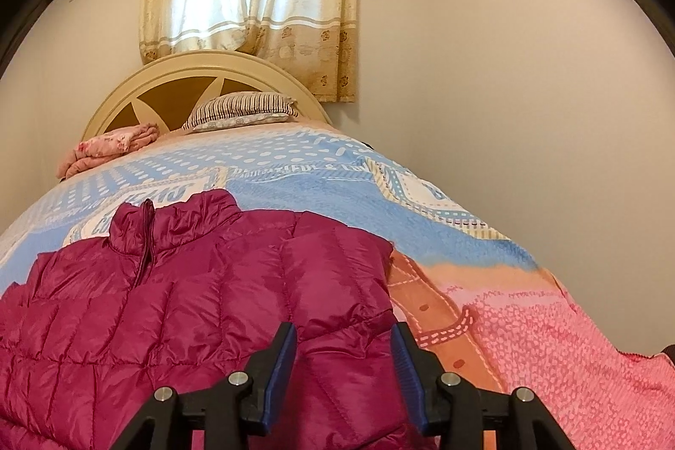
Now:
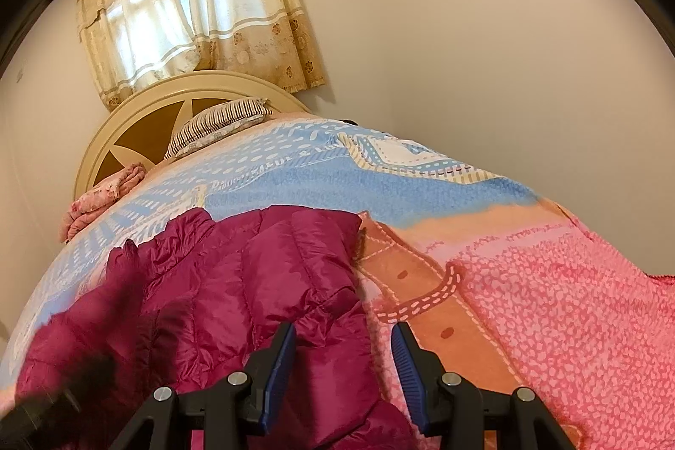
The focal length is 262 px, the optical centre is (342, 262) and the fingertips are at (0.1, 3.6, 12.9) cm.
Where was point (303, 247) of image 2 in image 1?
[352, 264]
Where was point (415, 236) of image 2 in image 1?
[437, 276]
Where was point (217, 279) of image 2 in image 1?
[249, 269]
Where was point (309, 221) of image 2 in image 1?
[355, 240]
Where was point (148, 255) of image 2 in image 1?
[165, 222]
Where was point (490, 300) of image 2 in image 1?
[494, 343]
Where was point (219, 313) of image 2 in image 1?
[253, 304]
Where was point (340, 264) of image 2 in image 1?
[383, 287]
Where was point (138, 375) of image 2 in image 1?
[147, 347]
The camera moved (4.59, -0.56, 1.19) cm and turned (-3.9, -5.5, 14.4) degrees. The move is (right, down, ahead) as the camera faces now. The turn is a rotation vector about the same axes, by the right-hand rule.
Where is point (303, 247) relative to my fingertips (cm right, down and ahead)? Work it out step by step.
Match in image 1: (352, 264)
Lens distortion: small
Without the rotation = (352, 264) rotated by (3.9, 5.5, -14.4) degrees = (375, 241)
Parallax in x = 375 - 303 = 72 px
Pixels from centre = 375 - 342 = 33 px
Depth = (focal length * move right - pixels from centre * move ahead) / parallax = (262 * 4.59 - 33 * 1.19) / 72 = (1202.58 - 39.27) / 72 = 1163.31 / 72 = 16.2 cm
Right of the camera = (x - centre x) * depth / focal length = (303 - 342) * 16.2 / 262 = -2.4 cm
Down from the camera = (y - centre y) * depth / focal length = (247 - 262) * 16.2 / 262 = -0.9 cm
From the fingertips = (right, down, depth) - fingertips = (-2.4, -0.9, 16.2) - (0.1, 3.6, 12.9) = (-2.5, -4.5, 3.3) cm
Would the fingertips close on that exact spot? no
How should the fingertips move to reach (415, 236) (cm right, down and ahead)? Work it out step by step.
Match in image 1: (437, 276)
Lens distortion: small
Without the rotation = (437, 276) rotated by (3.9, 5.5, -14.4) degrees = (465, 230)
Parallax in x = 465 - 415 = 50 px
Pixels from centre = 465 - 342 = 123 px
Depth = (focal length * move right - pixels from centre * move ahead) / parallax = (262 * 4.59 - 123 * 1.19) / 50 = (1202.58 - 146.37) / 50 = 1056.21 / 50 = 21.1 cm
Right of the camera ≈ 6.0 cm
Down from the camera ≈ -2.1 cm
From the fingertips = (right, down, depth) - fingertips = (6.0, -2.1, 21.1) - (0.1, 3.6, 12.9) = (5.9, -5.7, 8.2) cm
Would the fingertips close on that exact spot? no
